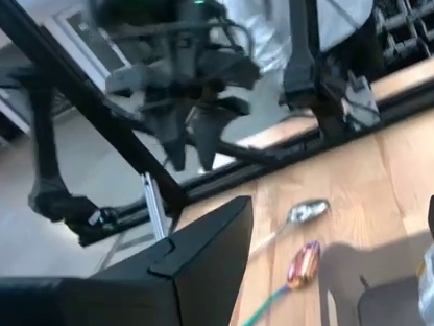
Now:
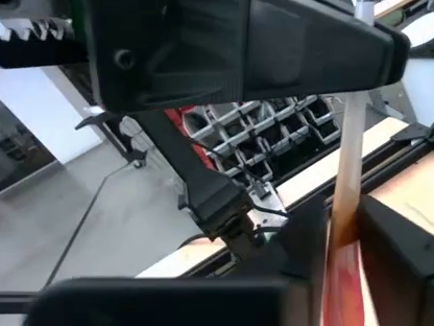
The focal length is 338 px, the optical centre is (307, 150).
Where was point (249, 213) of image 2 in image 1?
[341, 100]
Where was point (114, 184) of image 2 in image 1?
hidden
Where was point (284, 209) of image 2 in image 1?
[375, 106]
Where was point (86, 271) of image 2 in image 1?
hidden
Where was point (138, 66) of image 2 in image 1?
moved
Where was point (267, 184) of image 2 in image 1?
[362, 78]
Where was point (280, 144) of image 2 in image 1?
[384, 55]
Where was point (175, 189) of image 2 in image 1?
[278, 87]
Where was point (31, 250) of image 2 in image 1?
hidden
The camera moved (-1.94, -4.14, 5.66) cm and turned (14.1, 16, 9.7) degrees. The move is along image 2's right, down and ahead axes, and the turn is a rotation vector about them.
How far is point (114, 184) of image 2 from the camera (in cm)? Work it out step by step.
Same point in image 1: hidden, so can't triangulate
Estimated depth ≈ 396.6 cm
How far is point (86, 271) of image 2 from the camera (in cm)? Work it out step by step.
Same point in image 1: hidden, so can't triangulate
Estimated depth ≈ 253.1 cm
